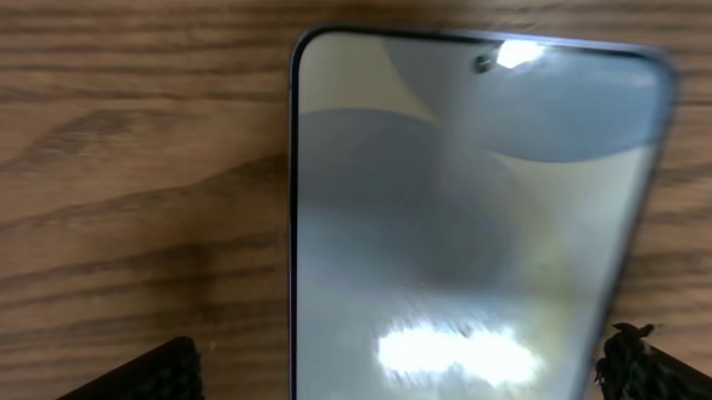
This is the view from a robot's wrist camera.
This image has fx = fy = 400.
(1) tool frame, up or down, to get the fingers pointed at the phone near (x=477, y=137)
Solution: Up
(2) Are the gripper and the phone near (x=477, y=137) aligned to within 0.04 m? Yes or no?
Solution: No
